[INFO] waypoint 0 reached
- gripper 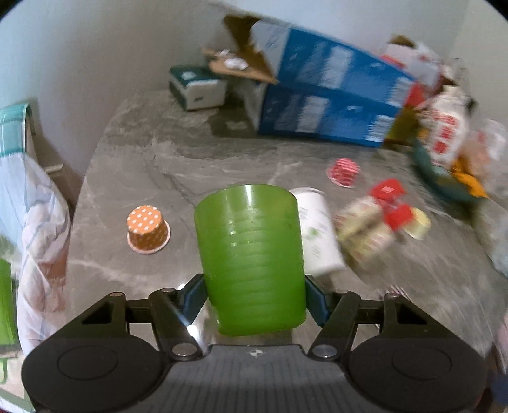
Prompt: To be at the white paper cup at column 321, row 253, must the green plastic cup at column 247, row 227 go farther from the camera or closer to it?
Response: farther

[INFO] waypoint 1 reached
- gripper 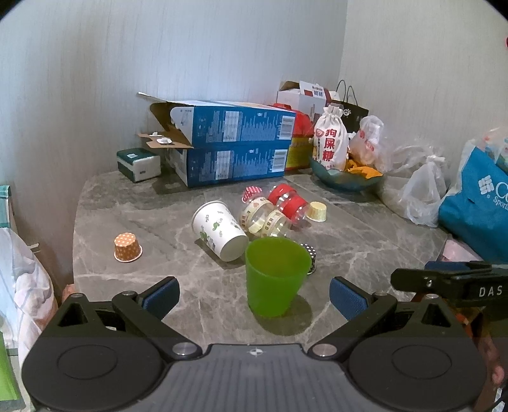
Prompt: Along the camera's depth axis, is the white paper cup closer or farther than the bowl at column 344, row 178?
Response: closer

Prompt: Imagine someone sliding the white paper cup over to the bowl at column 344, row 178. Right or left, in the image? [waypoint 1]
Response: right

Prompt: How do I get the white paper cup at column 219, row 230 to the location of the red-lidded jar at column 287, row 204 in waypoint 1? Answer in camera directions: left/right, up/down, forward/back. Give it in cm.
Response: right by 11.1, up by 4.5, forward by 10.5

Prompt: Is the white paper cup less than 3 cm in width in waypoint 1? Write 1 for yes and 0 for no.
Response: 0

